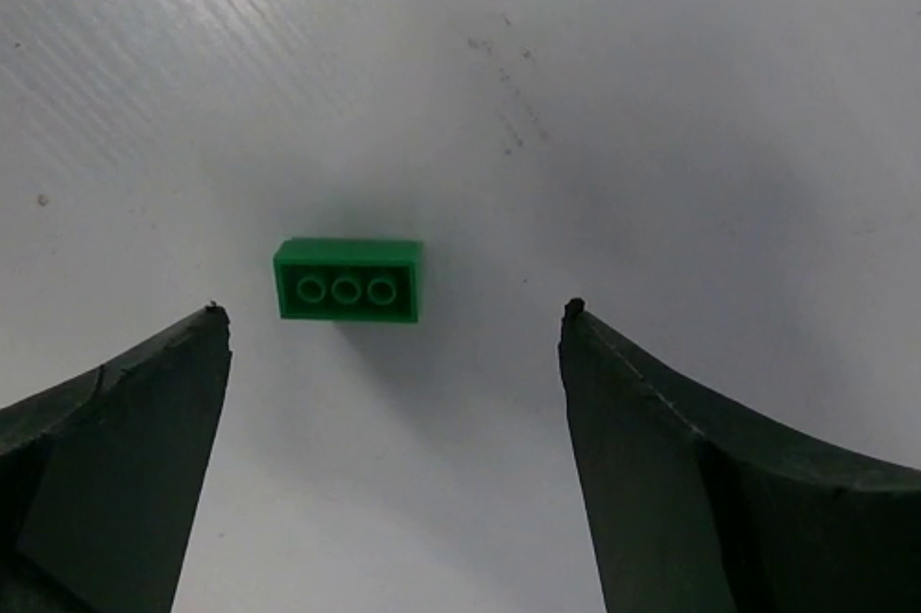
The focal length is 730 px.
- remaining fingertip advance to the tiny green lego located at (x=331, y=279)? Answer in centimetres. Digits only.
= 1.5
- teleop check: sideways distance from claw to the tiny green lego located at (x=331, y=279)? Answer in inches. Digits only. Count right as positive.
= -0.5
